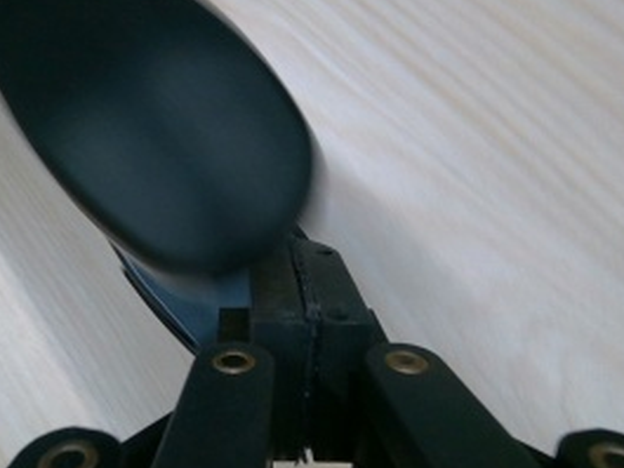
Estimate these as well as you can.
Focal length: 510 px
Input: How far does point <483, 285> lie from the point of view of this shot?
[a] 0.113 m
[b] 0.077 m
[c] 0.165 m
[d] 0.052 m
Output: [c] 0.165 m
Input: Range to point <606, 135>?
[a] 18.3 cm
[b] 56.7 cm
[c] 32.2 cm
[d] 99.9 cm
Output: [a] 18.3 cm
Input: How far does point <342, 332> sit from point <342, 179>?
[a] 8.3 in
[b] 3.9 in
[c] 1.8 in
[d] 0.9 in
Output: [b] 3.9 in
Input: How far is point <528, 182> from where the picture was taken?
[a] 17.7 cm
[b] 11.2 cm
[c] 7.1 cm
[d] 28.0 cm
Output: [a] 17.7 cm
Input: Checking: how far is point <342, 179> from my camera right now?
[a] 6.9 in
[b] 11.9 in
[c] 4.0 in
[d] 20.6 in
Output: [a] 6.9 in
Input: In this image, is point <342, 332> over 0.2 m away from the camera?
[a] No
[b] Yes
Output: [a] No
